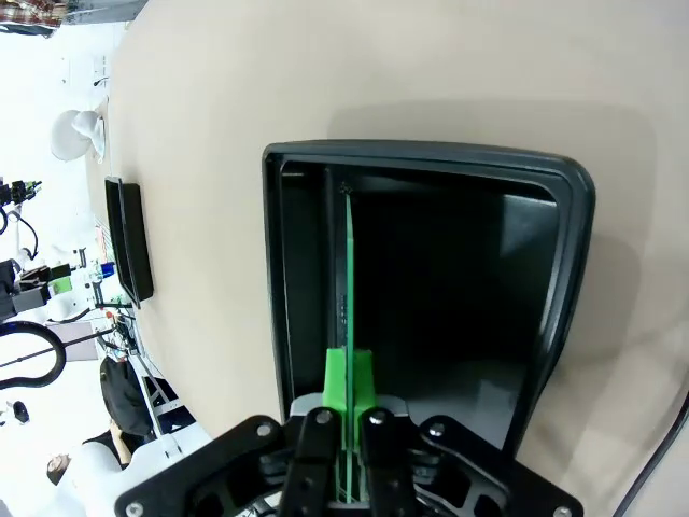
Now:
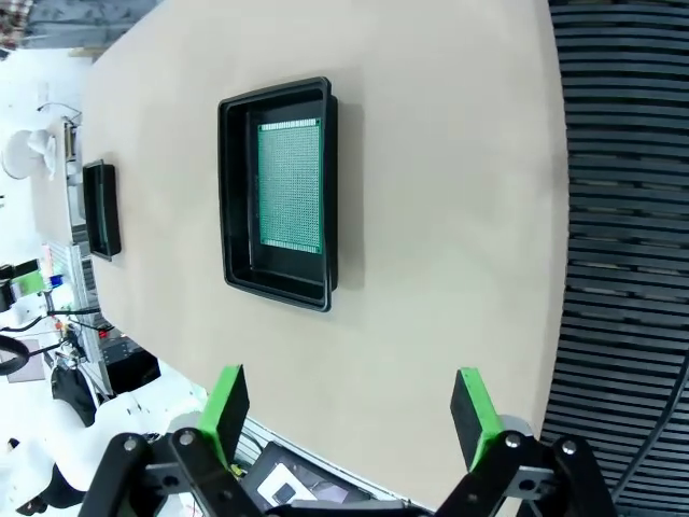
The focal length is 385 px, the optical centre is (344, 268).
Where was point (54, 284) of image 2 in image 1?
[105, 273]
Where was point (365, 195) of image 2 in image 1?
[588, 432]
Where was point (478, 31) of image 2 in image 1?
out of view
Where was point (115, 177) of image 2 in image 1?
[141, 198]
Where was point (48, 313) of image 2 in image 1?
[97, 306]
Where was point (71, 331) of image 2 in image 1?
[122, 323]
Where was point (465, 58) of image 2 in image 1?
out of view
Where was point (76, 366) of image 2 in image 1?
[127, 358]
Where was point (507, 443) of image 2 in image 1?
on the gripper
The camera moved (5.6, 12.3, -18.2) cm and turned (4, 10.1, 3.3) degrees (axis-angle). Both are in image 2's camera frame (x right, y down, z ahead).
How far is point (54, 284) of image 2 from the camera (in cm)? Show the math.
Same point in image 1: (105, 273)
Lens distortion: too large to triangulate
Depth by eye ≈ 158.7 cm
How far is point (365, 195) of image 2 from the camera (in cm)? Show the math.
Same point in image 1: (588, 432)
Lens distortion: too large to triangulate
Depth by eye ≈ 30.5 cm
